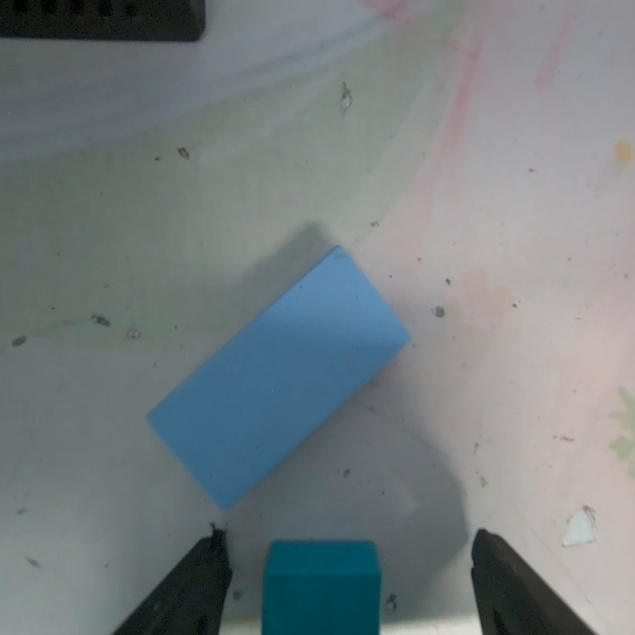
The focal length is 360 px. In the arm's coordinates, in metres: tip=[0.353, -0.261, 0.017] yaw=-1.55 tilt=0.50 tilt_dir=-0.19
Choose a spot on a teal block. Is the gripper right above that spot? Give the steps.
Teal block: at (323, 578)
Going straight down, the gripper lands at: (352, 533)
Error right in the picture ≈ -0.008 m
Error up in the picture ≈ -0.003 m
Picture right, in the arm's axes = (cos(yaw), sin(yaw)) = (cos(-1.55), sin(-1.55)) = (0.021, -1.000)
Picture up, in the arm's axes = (-sin(yaw), cos(yaw)) = (1.000, 0.021)
Move = error right · picture right + error up · picture up = -0.008 · (0.021, -1.000) + (-0.003) · (1.000, 0.021) = (-0.003, 0.008) m
Goal = tip + move = (0.353, -0.261) + (-0.003, 0.008) = (0.350, -0.253) m
Distance to move = √((-0.003)² + 0.008²) = 0.009 m
Lined up (within 0.02 m)? 0.009 < 0.02, so yes
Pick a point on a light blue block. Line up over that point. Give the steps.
Light blue block: at (313, 349)
Going straight down, the gripper lands at: (352, 533)
Error right in the picture ≈ -0.010 m
Error up in the picture ≈ 0.046 m
Picture right, in the arm's axes = (cos(yaw), sin(yaw)) = (cos(-1.55), sin(-1.55)) = (0.021, -1.000)
Picture up, in the arm's axes = (-sin(yaw), cos(yaw)) = (1.000, 0.021)
Move = error right · picture right + error up · picture up = -0.010 · (0.021, -1.000) + 0.046 · (1.000, 0.021) = (0.046, 0.011) m
Goal = tip + move = (0.353, -0.261) + (0.046, 0.011) = (0.399, -0.250) m
Distance to move = √(0.046² + 0.011²) = 0.047 m
Lined up already (within 0.02 m)? 0.047 ≥ 0.02, so no
